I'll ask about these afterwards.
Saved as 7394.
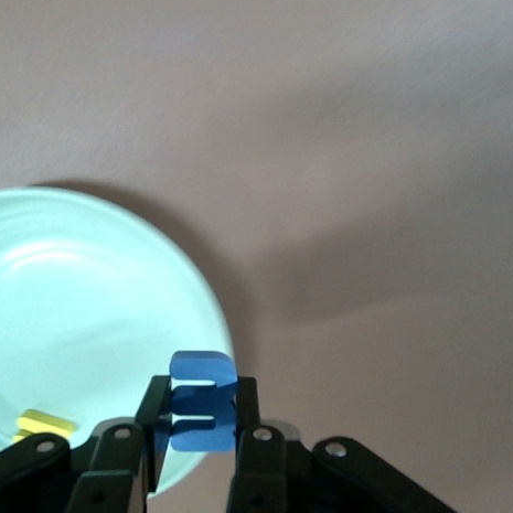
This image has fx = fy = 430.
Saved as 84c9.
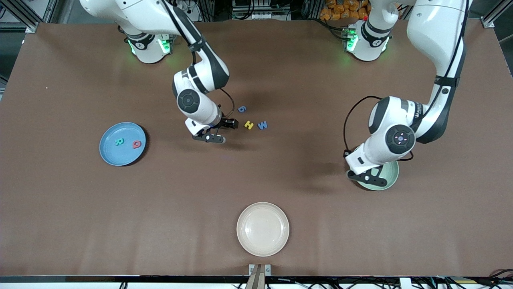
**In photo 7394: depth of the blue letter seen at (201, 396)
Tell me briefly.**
Somewhere near 5.7 inches.

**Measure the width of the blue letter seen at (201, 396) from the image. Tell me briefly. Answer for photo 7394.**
That'd be about 0.9 inches.

